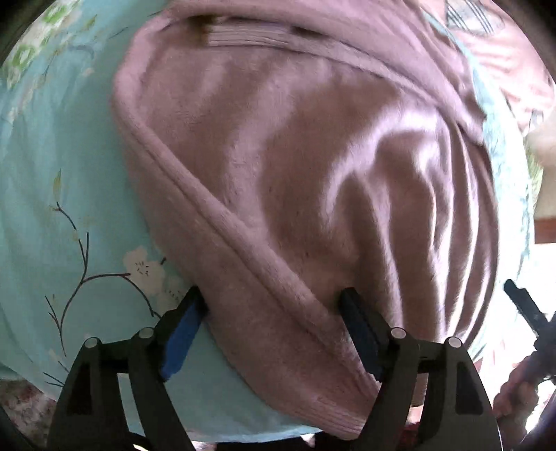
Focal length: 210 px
Input: Guess how far pixel (x=434, y=161) is from the lens. In mm, please. No need to be exact. Just the number.
Output: 156
Input: Nearer to camera: pixel (x=399, y=228), or pixel (x=346, y=303)?
Output: pixel (x=346, y=303)
Input: Is the camera closer to pixel (x=169, y=177) than to pixel (x=168, y=359)?
Output: no
Input: Estimate depth: pixel (x=299, y=95). In mm, please. No need to be exact. Just the number.
Output: 132
Input: If I drew a straight line from pixel (x=299, y=95) to pixel (x=169, y=177), how long would it be (mm)? No need to be exact. Just the number.
Output: 107
